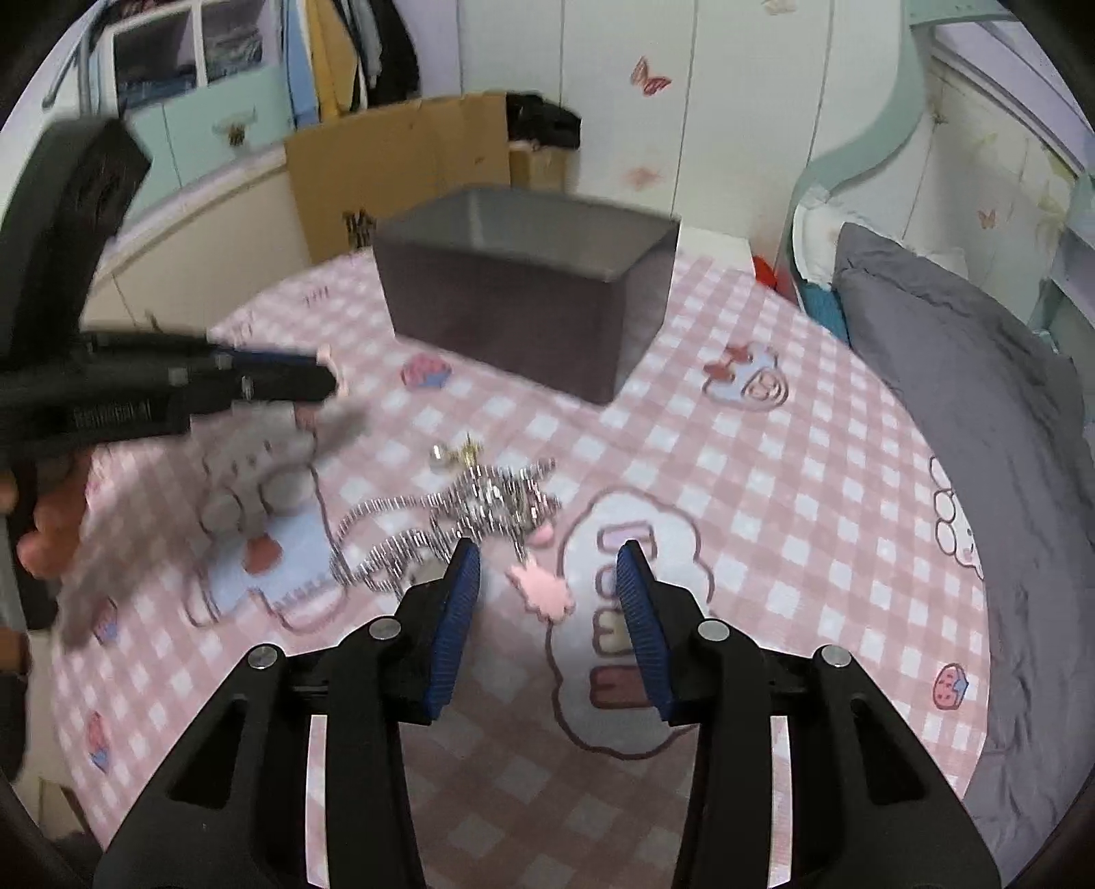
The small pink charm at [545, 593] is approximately 0.015 meters in width.
